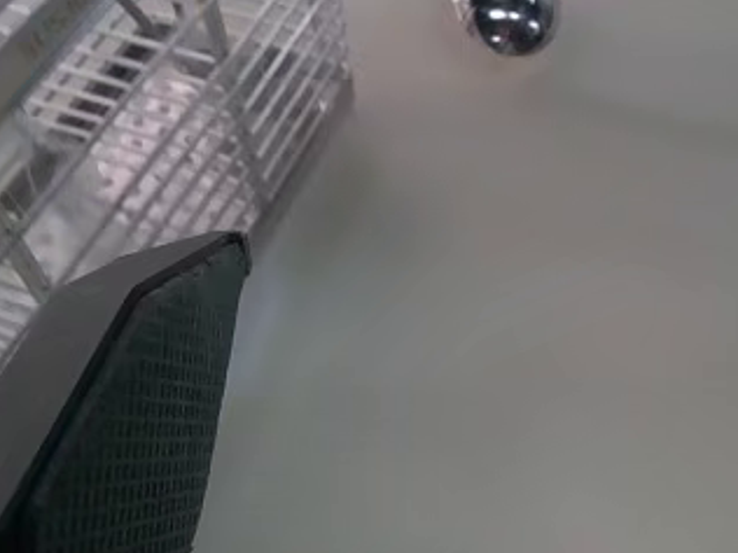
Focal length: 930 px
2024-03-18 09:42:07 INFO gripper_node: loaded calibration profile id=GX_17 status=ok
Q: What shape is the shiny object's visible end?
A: Its visible end is rounded, like a ball.
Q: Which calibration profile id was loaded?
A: The loaded calibration profile id was GX_17.
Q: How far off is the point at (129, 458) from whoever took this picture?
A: About 0.074 meters
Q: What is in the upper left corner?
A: A wire rack or basket
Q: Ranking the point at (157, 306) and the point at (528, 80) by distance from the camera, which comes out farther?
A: The point at (528, 80)
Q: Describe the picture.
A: A dark textured gripper finger reaches over a plain pale surface, with a wire rack or basket at the upper left and a shiny rounded metal object at the top edge.
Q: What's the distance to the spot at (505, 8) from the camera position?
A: About 0.334 meters
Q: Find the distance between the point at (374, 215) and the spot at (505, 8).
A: About 0.097 meters
